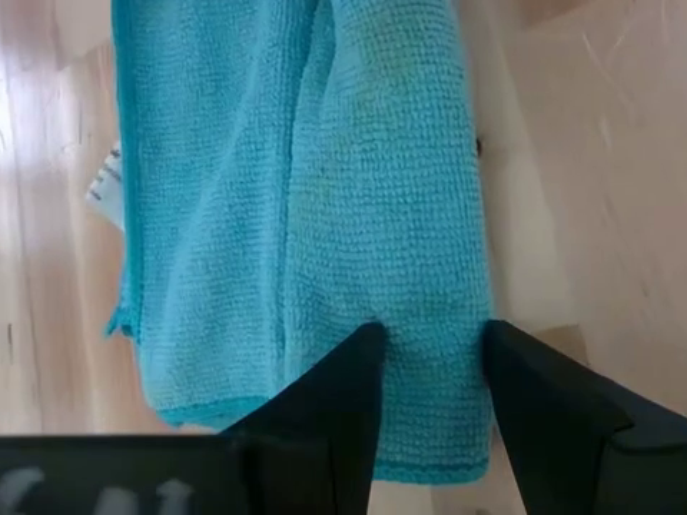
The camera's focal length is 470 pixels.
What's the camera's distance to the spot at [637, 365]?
Close to 3.9 inches.
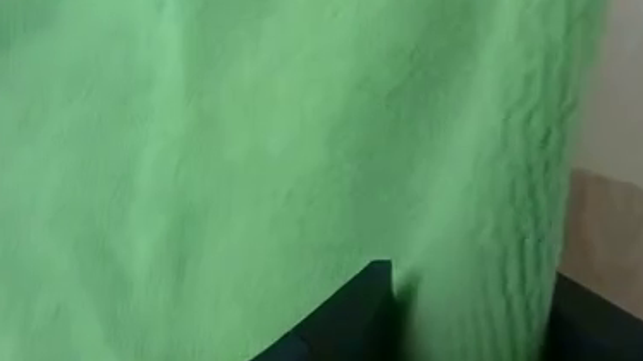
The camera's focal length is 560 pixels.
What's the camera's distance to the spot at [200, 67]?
Close to 7.1 inches.
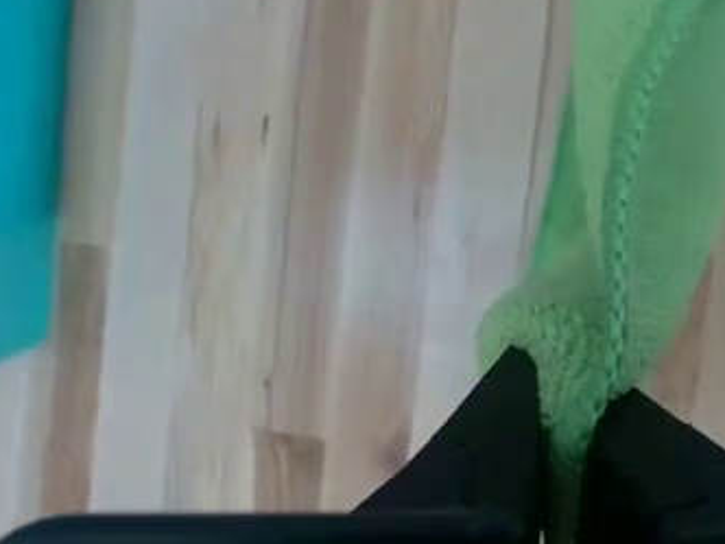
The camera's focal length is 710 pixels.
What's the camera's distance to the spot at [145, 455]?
Close to 15.9 inches.
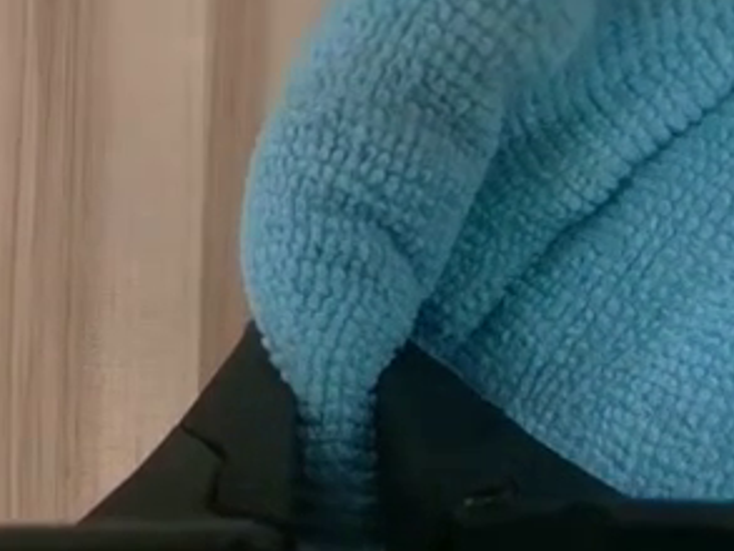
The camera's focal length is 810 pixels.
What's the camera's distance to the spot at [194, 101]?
Close to 4.2 inches.
